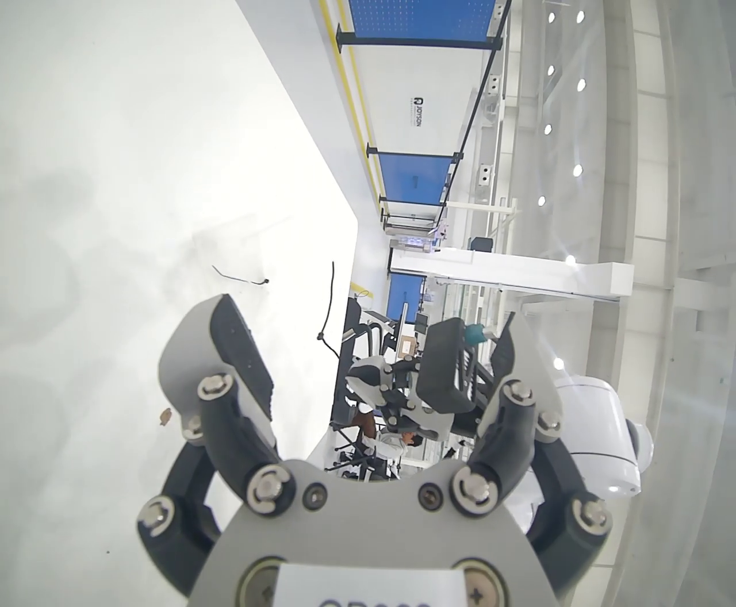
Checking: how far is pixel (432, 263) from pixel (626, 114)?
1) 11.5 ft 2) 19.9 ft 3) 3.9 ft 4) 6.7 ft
1)
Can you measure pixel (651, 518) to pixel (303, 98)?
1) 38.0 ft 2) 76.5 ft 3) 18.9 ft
3)
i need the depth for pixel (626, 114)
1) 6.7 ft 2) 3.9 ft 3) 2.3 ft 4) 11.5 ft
4)
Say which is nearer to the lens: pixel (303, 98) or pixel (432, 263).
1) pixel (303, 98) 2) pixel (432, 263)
1)
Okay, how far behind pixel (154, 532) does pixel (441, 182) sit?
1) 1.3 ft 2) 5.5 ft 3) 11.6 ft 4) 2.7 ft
3)
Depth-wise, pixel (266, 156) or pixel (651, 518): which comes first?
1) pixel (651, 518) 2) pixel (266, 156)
2)
